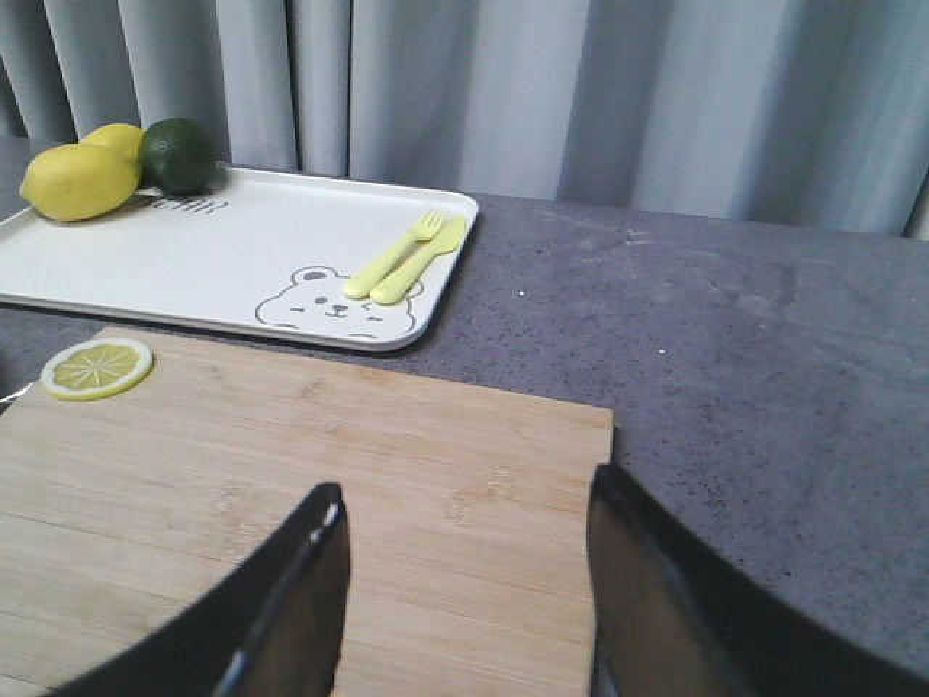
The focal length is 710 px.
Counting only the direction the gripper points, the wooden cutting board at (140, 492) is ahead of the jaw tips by 7.8 inches.
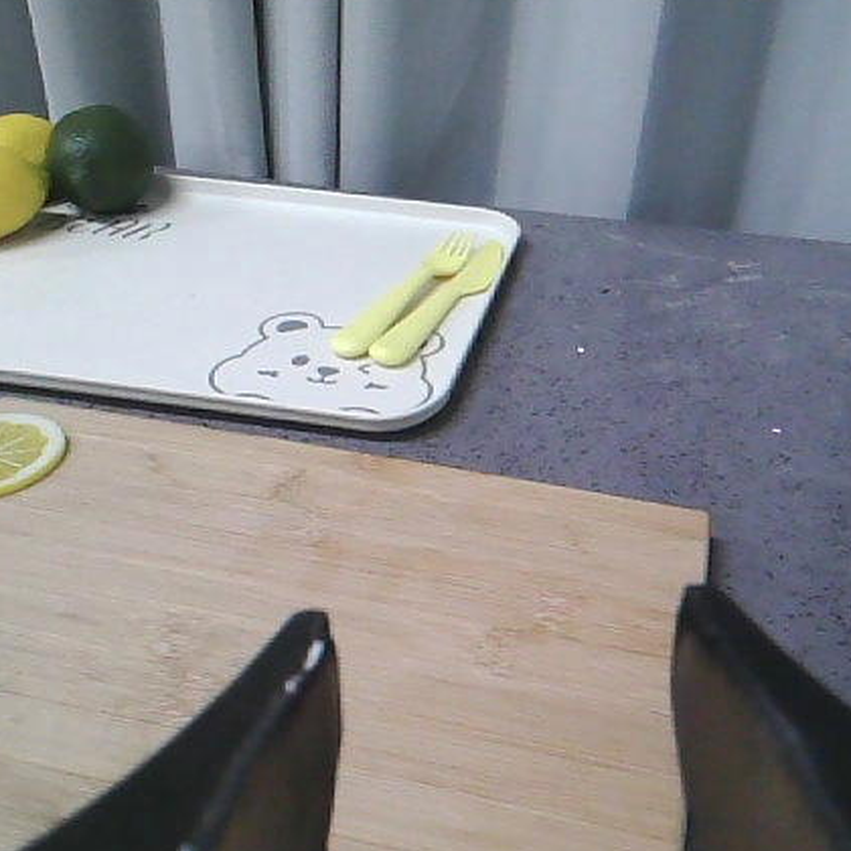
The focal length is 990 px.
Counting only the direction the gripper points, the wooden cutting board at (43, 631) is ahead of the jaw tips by 7.7 inches.
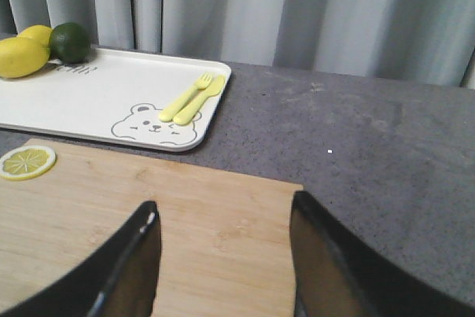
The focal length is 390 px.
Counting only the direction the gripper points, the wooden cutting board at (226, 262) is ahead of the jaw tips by 6.6 inches.
